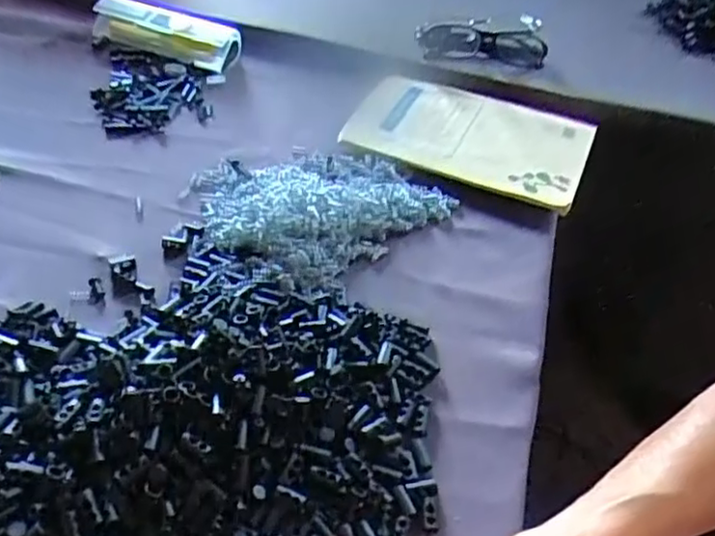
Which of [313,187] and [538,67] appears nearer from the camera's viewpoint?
[313,187]

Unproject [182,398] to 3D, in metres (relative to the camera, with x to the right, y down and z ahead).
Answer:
(-0.097, 0.072, 0.370)

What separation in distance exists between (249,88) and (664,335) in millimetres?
693

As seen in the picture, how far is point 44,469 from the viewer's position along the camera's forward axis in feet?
1.13

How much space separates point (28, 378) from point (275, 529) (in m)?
0.17

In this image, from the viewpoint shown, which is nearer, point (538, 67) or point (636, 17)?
point (538, 67)

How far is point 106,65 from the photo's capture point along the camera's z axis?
0.68 metres

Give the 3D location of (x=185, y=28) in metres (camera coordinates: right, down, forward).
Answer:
(-0.174, -0.243, 0.678)

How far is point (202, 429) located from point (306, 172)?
26.4 cm

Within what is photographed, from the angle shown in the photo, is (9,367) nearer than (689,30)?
Yes

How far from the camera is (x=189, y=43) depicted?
0.69 meters

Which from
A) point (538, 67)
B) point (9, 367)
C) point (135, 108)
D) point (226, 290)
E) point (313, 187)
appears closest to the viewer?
point (9, 367)

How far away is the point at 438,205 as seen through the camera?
556 millimetres

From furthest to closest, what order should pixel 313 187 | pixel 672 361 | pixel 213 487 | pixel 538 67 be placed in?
pixel 672 361 > pixel 538 67 > pixel 313 187 > pixel 213 487

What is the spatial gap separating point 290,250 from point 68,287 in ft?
0.52

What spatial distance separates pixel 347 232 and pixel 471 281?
0.333ft

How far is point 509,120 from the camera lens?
25.22 inches

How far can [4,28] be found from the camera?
2.360 feet

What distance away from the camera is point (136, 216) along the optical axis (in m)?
0.53

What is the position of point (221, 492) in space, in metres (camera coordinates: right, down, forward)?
(-0.074, 0.122, 0.363)

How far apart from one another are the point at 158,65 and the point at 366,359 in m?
0.41

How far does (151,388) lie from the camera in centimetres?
37.2

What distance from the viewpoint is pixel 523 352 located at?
1.532 ft
